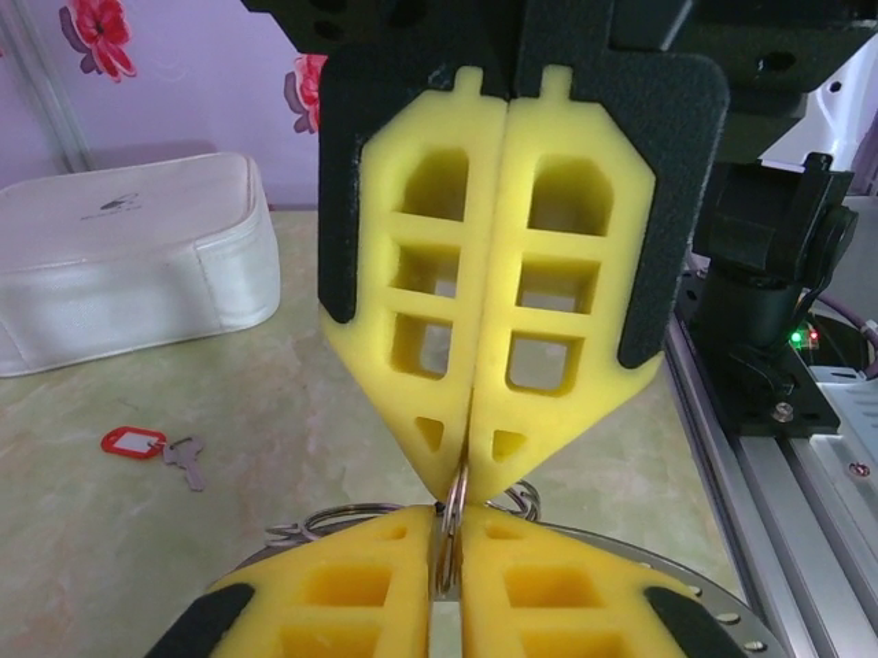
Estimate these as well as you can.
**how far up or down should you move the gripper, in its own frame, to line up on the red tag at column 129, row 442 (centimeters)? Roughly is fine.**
18 down

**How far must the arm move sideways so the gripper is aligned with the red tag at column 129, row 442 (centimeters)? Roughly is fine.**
22 left

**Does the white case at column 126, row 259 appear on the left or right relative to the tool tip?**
left

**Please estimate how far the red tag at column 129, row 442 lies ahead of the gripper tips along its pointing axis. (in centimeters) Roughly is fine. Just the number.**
21

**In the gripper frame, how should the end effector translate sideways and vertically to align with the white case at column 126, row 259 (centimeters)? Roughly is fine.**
25 left / 8 down

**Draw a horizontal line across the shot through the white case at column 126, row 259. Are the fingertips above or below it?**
below

